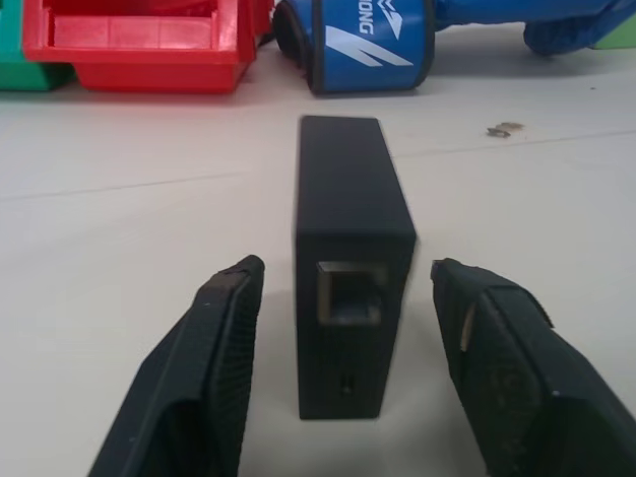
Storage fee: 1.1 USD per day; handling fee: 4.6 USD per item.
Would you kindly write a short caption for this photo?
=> A robot gripper reaches toward its target on a pale work surface.
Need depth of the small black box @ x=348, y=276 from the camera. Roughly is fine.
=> About 8cm.
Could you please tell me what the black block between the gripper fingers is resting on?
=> A white surface
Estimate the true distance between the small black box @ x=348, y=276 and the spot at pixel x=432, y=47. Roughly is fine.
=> It's about 23cm.
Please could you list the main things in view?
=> In view are a black rectangular block, two dark gripper fingers, a red plastic bin, part of a green bin and a blue object with white markings, all around a white surface.
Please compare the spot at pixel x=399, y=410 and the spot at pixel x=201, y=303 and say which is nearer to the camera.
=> Going with the spot at pixel x=201, y=303.
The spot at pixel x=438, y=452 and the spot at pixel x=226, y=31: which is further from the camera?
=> I'd go with the spot at pixel x=226, y=31.
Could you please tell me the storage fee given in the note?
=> The storage fee is 1.1 USD per day.
